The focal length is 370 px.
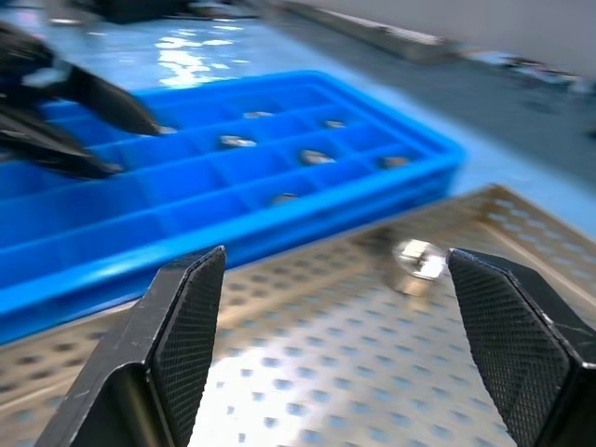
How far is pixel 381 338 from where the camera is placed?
222 millimetres

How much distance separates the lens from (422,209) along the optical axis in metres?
0.27

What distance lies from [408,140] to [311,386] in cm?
23.5

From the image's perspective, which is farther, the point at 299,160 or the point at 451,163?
the point at 299,160

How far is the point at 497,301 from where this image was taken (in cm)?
7.9

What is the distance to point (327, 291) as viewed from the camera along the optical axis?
0.809ft

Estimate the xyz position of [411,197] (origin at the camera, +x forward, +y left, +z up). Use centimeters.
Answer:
(28.2, -9.2, 2.0)

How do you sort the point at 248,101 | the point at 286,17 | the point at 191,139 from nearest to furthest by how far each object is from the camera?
the point at 191,139 → the point at 248,101 → the point at 286,17

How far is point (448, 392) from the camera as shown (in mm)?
198

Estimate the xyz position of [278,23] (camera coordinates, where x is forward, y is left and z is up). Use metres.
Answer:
(0.878, 0.031, 0.483)

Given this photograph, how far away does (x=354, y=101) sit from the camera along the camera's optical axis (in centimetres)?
38.7

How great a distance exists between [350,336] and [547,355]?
16.5cm

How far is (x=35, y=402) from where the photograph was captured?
0.17 metres

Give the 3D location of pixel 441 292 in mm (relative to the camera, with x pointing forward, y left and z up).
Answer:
(253, -104, -48)

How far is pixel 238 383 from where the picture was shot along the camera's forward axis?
19.3cm

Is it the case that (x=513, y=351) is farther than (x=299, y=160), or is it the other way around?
(x=299, y=160)

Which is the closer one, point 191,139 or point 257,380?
point 257,380

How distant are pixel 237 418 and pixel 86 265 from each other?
104mm

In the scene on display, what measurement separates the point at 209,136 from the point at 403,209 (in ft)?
0.60

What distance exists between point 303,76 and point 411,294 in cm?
28.8

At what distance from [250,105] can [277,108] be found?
0.03 m

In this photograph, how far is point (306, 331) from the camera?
0.724 ft

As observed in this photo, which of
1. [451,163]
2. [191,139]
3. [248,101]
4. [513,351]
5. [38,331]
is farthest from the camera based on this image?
[248,101]
